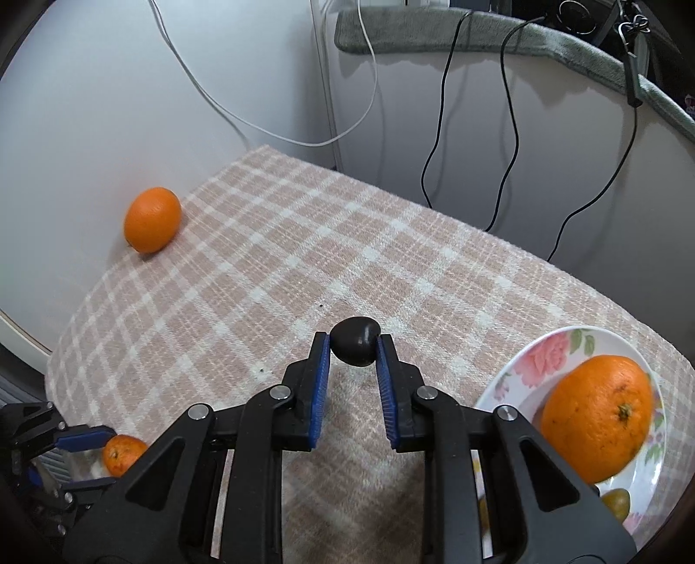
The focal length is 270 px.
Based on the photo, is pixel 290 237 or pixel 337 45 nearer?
pixel 290 237

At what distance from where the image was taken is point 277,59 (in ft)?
0.961

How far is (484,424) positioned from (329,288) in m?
0.139

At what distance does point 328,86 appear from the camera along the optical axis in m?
0.388

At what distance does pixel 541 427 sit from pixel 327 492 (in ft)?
0.390

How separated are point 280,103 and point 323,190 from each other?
0.218 m

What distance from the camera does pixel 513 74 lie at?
0.674 ft

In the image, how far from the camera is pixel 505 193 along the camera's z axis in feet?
1.106

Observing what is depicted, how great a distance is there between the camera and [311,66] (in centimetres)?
34.3

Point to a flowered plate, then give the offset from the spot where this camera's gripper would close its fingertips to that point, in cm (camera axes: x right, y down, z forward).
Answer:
(548, 356), offset (10.9, 0.9, -1.6)

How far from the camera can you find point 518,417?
0.201 feet

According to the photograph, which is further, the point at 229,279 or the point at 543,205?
the point at 543,205

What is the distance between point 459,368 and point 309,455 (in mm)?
101

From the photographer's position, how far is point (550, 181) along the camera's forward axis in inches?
10.67

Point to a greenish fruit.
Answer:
(616, 502)

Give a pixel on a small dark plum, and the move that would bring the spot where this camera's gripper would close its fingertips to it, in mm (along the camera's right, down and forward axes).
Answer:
(354, 341), offset (1, -7, -14)

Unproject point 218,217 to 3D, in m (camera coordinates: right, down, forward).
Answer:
(-0.142, -0.062, 0.260)

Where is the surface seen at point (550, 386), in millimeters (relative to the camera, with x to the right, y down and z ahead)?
(114, 64, 111)

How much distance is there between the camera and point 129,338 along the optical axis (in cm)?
17.3

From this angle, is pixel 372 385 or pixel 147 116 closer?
pixel 372 385
